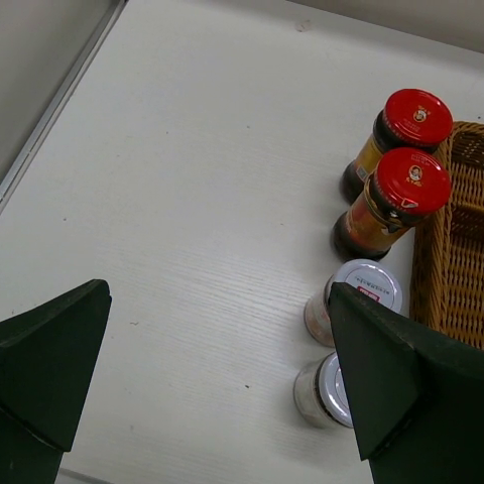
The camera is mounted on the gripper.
[request] How far must I push the gripper forward so the fingertips line up with the red-lidded dark jar at (414, 120)?
(A) 11.2 cm
(B) 24.1 cm
(C) 51.9 cm
[reply] B
[request] Relative to my fingertips, how far to the side is the red-lidded dark jar at (414, 120)?
(A) 17.4 cm to the right
(B) 17.4 cm to the left
[reply] A
